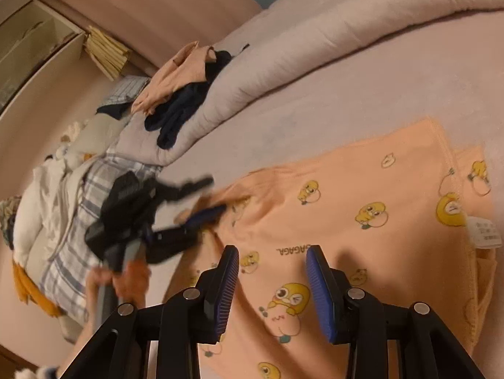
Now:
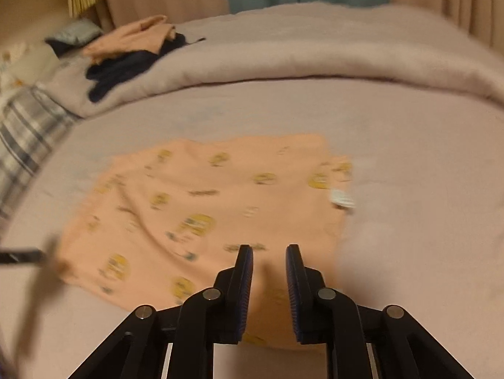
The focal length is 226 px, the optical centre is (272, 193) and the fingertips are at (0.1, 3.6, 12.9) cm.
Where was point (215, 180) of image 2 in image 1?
[308, 228]
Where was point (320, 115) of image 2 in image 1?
[415, 89]
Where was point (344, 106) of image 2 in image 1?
[438, 66]
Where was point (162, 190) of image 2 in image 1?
[249, 248]
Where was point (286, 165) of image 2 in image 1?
[398, 185]
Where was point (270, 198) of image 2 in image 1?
[384, 255]
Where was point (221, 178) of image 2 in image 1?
[316, 223]
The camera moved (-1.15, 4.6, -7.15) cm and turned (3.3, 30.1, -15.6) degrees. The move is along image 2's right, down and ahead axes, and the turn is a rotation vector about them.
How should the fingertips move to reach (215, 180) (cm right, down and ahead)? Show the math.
Match in image 1: (308, 228)
Lens distortion: small
With the camera's turn undone = (308, 228) rotated by (-3.3, -30.1, 15.6) degrees = (172, 236)
Shift in y = 236 - 180 = 56 px
Pixels from centre = 236 - 193 = 43 px
Depth = (focal length · move down - pixels from centre · move ahead) / shift = (226 · 4.6 - 43 · (-7.15)) / 56 = (1039.6 - (-307.45)) / 56 = 1347.05 / 56 = 24.1 cm
Right of the camera = (x - centre x) · depth / focal length = (215 - 272) · 24.1 / 226 = -6.1 cm
Down from the camera = (y - centre y) · depth / focal length = (180 - 193) · 24.1 / 226 = -1.4 cm
Offset = (right, down, depth) - fingertips = (-6.1, -1.4, 24.1) - (0.1, 3.6, 12.9) = (-6.2, -5.0, 11.2) cm
Is that point where the fingertips would close? no
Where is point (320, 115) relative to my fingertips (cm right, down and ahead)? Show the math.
Match in image 1: (415, 89)
Lens distortion: too large to triangulate
Depth ≈ 29.6 cm
Right of the camera ≈ 6.7 cm
Down from the camera ≈ -10.8 cm
Offset = (right, down, depth) - fingertips = (6.7, -10.8, 29.6) - (0.1, 3.6, 12.9) = (6.6, -14.4, 16.7) cm
Is that point where the fingertips would close? no
